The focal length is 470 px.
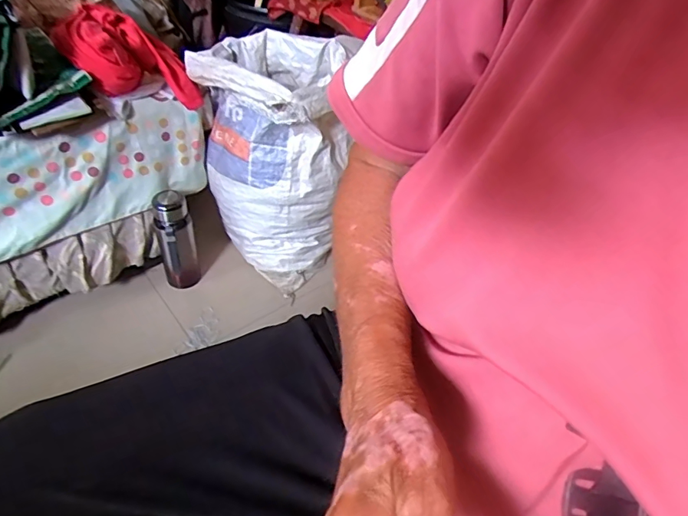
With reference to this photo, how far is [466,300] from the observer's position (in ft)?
0.798

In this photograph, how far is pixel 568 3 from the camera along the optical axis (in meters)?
0.196

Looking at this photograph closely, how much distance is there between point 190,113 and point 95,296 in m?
0.422

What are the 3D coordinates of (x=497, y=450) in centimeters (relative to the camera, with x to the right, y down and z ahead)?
(8.7, 10.9, 26.8)

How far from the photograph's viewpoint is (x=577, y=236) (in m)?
0.208

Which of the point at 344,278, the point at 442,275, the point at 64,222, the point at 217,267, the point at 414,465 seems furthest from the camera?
the point at 217,267

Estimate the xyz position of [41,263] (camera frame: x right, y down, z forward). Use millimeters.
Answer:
(-551, 10, 852)

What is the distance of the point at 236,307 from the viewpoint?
1.023m

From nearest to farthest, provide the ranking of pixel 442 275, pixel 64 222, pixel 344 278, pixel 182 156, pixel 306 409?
pixel 442 275 → pixel 344 278 → pixel 306 409 → pixel 64 222 → pixel 182 156

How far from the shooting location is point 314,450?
0.349 meters

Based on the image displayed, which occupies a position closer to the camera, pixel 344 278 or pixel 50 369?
pixel 344 278

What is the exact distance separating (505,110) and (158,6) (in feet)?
4.676

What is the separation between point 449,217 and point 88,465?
0.921 feet

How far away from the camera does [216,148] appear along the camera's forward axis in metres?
0.958

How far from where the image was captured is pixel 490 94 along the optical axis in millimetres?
231

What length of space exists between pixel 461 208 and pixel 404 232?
0.055 meters

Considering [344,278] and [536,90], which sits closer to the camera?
[536,90]

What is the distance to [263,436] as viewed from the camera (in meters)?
0.343

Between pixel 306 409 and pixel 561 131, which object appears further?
pixel 306 409

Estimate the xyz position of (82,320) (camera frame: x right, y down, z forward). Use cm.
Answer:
(-52.3, 12.4, 93.6)

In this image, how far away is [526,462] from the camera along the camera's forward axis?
0.845 ft

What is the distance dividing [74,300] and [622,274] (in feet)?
3.259

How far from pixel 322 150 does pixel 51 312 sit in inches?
24.31
